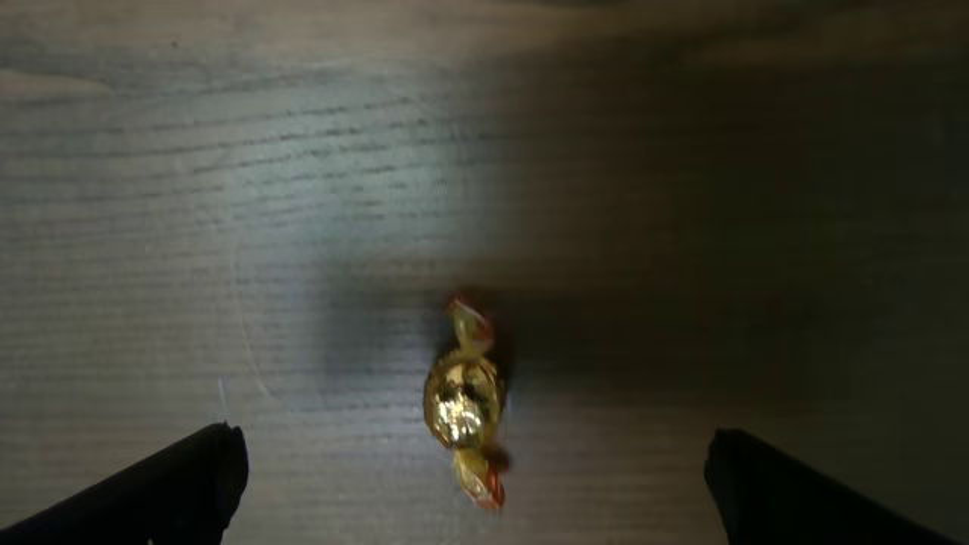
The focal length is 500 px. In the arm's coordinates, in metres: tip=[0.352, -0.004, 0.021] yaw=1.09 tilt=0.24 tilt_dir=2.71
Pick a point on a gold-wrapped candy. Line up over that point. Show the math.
Gold-wrapped candy: at (465, 386)
Going straight down, the gripper lands at: (485, 378)
Offset right in the image ≈ -0.005 m
Offset up in the image ≈ -0.001 m
Image right, in the arm's axes = (cos(yaw), sin(yaw)) = (cos(1.09), sin(1.09)) = (0.462, 0.887)
Image up, in the arm's axes = (-sin(yaw), cos(yaw)) = (-0.887, 0.462)
Move = offset right × image right + offset up × image up = -0.005 × (0.462, 0.887) + (-0.001) × (-0.887, 0.462) = (-0.001, -0.005) m
Target = tip + move = (0.352, -0.004) + (-0.001, -0.005) = (0.351, -0.009) m
Distance to move = √((-0.001)² + (-0.005)²) = 0.005 m
Lined up already (within 0.02 m)? 0.005 < 0.02, so yes
